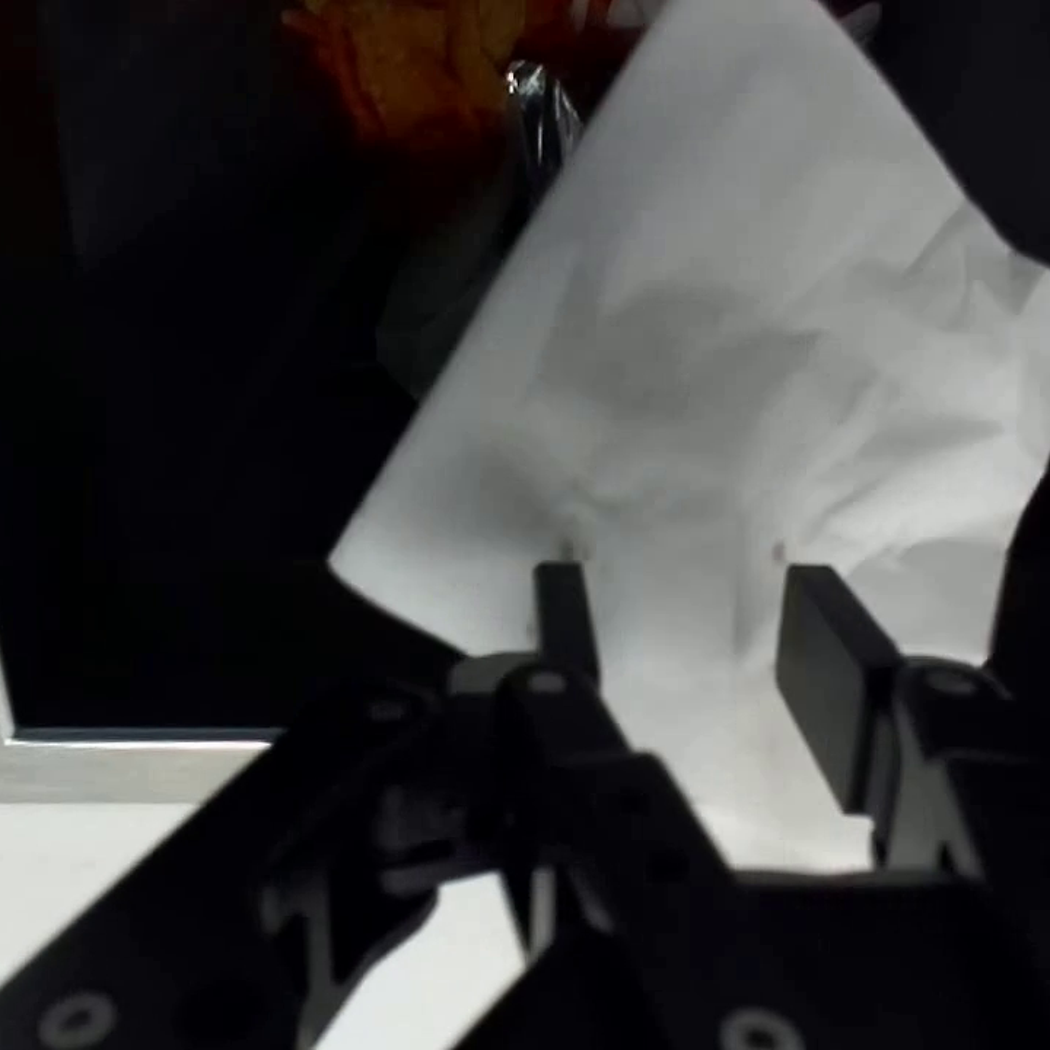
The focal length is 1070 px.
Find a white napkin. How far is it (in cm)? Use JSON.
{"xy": [761, 376], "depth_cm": 17.2}
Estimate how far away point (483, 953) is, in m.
0.254
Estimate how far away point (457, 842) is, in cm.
12.0
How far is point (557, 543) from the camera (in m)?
0.174
